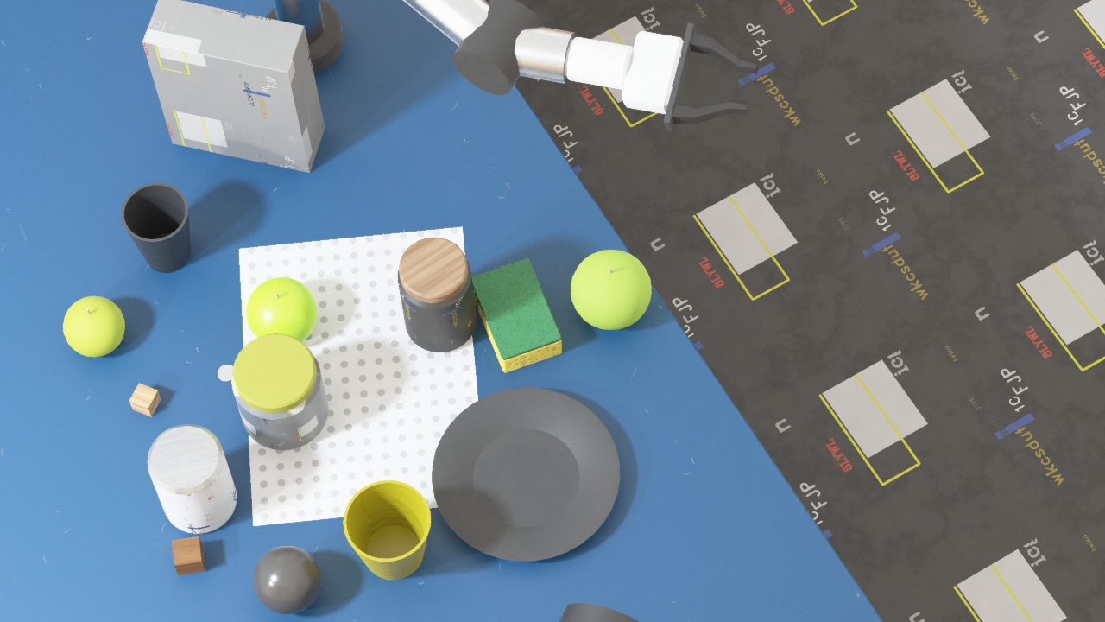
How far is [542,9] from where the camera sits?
3.847m

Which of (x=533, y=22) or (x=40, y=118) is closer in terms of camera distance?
(x=533, y=22)

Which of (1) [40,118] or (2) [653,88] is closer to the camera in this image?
(2) [653,88]

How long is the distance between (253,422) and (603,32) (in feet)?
3.779

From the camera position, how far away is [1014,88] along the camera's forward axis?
377.0cm

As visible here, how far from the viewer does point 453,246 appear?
2852 millimetres

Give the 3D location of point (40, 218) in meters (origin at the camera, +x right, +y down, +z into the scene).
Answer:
(-0.541, -0.098, 3.026)

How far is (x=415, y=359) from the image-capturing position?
2.938 metres

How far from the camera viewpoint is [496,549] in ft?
9.272

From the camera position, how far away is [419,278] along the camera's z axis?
2.838 m

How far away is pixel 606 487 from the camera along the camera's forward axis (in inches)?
112.34

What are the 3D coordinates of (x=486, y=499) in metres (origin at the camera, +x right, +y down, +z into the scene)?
(-0.066, 0.188, 2.862)

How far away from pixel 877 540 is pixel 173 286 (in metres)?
0.987

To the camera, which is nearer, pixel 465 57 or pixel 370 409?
pixel 465 57

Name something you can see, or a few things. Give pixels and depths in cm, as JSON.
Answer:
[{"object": "cube", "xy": [188, 555], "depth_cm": 282.1}, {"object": "jar", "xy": [437, 295], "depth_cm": 282.9}]

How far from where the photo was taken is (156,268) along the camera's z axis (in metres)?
2.983

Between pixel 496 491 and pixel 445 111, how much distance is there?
447 mm

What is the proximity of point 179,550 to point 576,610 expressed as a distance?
1.756 ft
